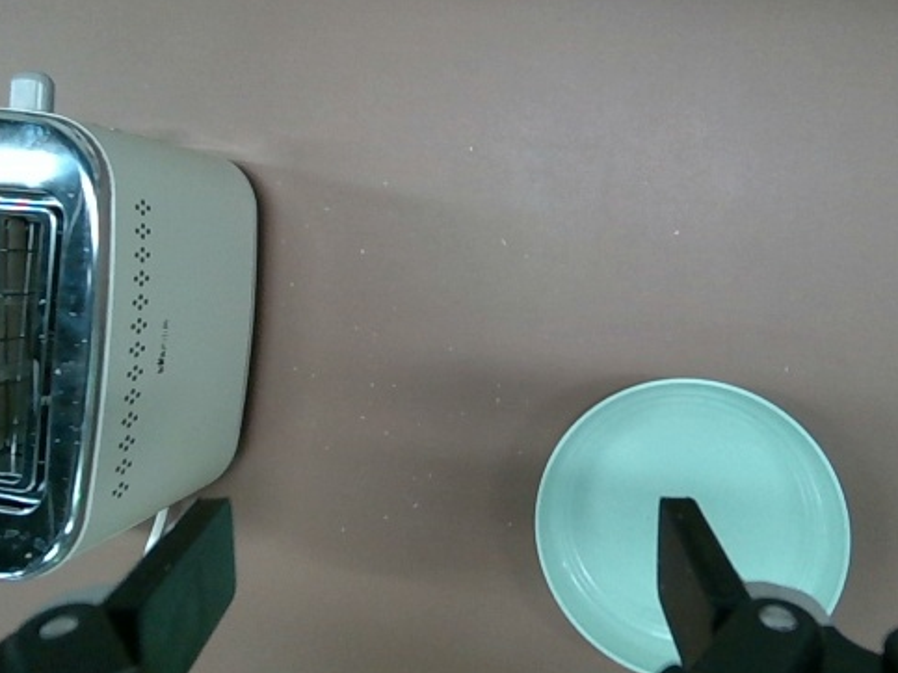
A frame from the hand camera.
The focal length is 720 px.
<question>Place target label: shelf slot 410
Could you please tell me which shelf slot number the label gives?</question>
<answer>Shelf slot 410</answer>
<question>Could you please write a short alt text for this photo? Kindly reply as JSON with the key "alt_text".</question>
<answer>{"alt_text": "A toaster and a mint-green plate on a brownish surface, with dark gripper fingers at the bottom edge"}</answer>
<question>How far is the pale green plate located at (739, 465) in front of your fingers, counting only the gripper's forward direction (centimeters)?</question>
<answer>Estimated 30.3 cm.</answer>
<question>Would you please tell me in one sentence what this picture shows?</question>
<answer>The picture shows a brownish surface with a cream and chrome toaster on the left and a pale green plate at the lower right, seen past two dark gripper fingers.</answer>
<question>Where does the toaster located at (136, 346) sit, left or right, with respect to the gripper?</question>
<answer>It's left for the toaster located at (136, 346).</answer>
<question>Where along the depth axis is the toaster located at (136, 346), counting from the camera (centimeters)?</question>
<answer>I'd say 39.9 cm.</answer>
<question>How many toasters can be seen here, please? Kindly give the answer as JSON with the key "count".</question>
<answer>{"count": 1}</answer>
